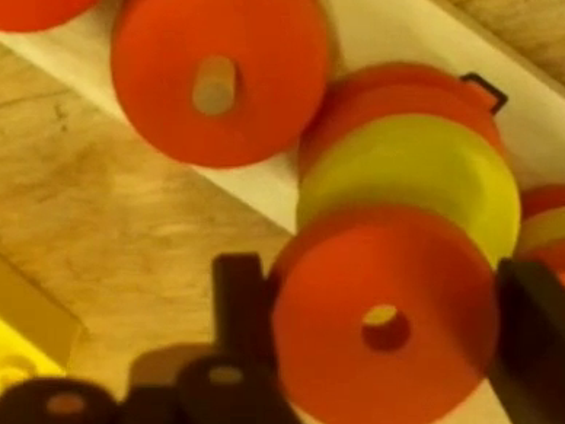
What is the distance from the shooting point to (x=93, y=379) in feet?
0.81

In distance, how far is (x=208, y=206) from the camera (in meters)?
0.23

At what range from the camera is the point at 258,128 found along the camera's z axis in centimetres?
18.2

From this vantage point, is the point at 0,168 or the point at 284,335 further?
the point at 0,168

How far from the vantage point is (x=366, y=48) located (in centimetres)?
20.0

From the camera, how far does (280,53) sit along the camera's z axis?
0.577ft

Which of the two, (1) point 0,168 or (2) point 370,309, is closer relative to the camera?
(2) point 370,309

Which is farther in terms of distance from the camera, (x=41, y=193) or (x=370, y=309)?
(x=41, y=193)

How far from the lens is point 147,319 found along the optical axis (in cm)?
24.0

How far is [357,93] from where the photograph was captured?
19.1cm

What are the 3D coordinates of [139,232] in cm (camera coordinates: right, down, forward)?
(-3.1, 0.4, 22.9)

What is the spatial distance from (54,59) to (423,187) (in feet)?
0.26

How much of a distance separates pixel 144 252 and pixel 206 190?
21 mm

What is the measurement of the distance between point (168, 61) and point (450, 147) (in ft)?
0.16

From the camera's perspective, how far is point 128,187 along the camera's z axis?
224 mm

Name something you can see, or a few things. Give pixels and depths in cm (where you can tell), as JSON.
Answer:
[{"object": "wooden board", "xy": [385, 18], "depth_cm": 19.6}, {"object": "yellow ring", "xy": [414, 165]}]

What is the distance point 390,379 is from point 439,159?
37mm

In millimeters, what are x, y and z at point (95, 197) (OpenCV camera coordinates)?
(-40, -3, 225)
